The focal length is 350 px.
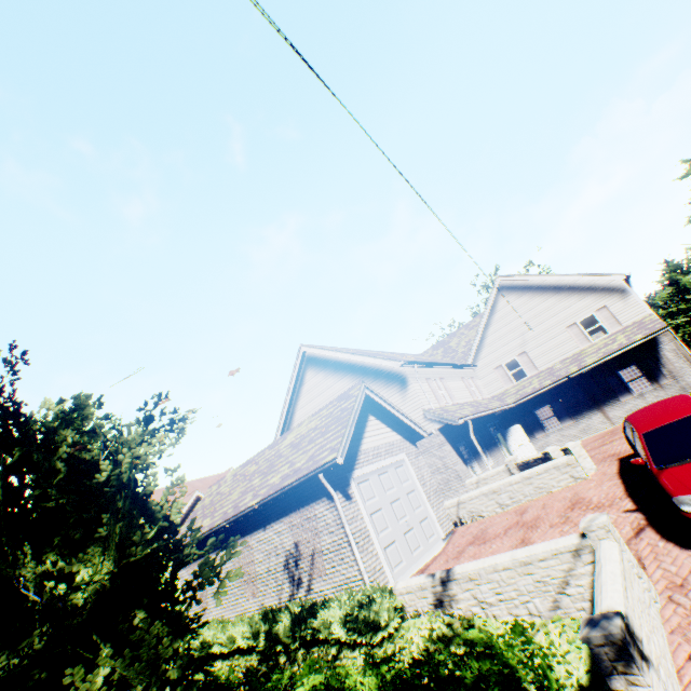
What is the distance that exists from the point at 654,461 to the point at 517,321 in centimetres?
1740

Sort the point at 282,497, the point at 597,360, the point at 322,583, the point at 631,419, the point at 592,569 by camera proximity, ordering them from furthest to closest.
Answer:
the point at 597,360 > the point at 282,497 > the point at 322,583 > the point at 631,419 > the point at 592,569

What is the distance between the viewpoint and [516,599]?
263 inches

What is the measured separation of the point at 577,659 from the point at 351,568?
527cm

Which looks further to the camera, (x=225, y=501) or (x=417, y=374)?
(x=417, y=374)

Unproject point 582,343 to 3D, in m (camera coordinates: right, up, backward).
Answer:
(14.27, 0.10, -20.80)

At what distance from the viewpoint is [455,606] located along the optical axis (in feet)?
24.2

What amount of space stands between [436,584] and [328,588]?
3.47 metres

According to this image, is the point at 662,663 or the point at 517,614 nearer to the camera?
the point at 662,663

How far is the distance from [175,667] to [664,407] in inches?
403

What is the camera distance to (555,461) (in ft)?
35.1

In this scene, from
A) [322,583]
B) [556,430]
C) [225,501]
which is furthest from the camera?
[556,430]

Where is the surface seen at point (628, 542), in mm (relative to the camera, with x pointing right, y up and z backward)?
(5749, -3997, -7008)

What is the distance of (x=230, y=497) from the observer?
1398cm

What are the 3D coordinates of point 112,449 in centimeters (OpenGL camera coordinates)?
(-279, -125, -414)

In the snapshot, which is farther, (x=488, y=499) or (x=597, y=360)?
(x=597, y=360)

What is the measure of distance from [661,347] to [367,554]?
19757 mm

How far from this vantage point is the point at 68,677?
2357 mm

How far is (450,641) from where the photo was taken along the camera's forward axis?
6742 millimetres

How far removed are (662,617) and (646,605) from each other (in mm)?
470

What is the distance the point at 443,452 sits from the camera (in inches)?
610

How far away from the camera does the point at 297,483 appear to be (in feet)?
32.8

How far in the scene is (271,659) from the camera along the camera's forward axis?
893 cm
